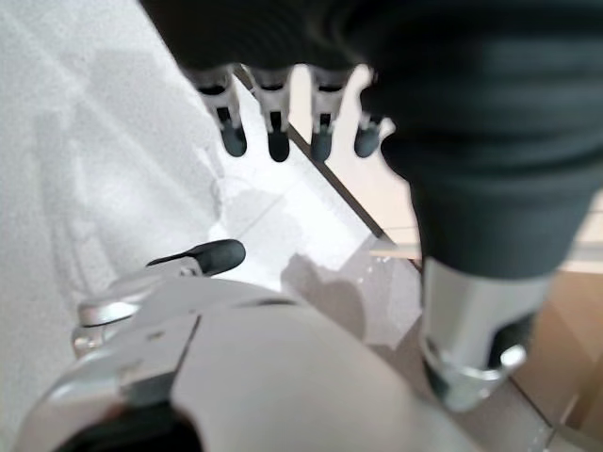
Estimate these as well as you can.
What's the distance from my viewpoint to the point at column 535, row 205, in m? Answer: Roughly 0.061m.
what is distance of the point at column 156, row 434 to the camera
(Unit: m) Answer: Roughly 0.130m.
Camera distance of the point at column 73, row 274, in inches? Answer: Roughly 25.1in.
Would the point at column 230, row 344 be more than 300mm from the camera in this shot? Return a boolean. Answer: False
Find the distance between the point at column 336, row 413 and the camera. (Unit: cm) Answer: Roughly 12.7cm.
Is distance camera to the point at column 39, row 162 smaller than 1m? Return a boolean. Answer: True
